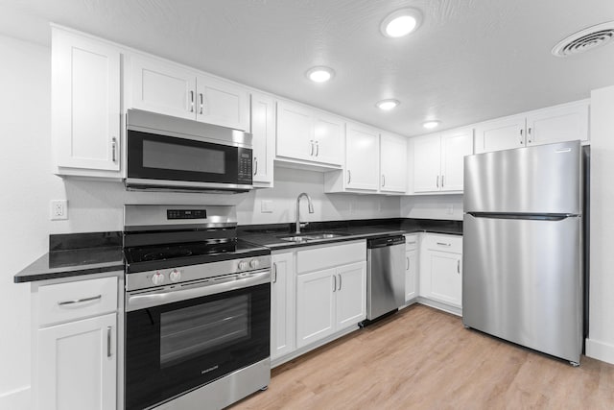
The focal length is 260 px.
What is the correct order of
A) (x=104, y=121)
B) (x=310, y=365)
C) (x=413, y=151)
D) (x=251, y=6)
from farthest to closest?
(x=413, y=151) → (x=310, y=365) → (x=104, y=121) → (x=251, y=6)

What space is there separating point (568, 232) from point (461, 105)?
140 centimetres

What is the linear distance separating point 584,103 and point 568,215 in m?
1.11

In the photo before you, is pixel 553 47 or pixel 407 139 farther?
pixel 407 139

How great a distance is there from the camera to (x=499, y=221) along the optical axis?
2.46 meters

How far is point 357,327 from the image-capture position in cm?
265

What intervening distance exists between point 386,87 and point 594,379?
8.87 ft

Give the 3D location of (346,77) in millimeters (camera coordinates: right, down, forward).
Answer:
(306, -979, 2020)

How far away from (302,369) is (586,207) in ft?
9.39

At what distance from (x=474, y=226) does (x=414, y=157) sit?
1365 millimetres

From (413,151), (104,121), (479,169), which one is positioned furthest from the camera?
(413,151)

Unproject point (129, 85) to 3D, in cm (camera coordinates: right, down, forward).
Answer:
(-112, -75, 167)

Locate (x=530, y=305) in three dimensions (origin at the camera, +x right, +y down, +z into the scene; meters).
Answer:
(1.94, 0.88, 2.29)

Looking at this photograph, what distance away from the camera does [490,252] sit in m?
2.53

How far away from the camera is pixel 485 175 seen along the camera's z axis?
2.56 m

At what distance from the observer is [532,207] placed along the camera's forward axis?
2266 mm

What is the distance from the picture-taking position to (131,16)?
1.40 m

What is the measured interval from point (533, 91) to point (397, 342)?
250 cm

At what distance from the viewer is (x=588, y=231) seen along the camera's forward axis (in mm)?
2297

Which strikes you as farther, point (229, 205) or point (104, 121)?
point (229, 205)

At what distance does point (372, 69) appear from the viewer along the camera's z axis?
74.9 inches

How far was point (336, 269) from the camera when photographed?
2373 millimetres

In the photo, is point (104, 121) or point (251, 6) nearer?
point (251, 6)
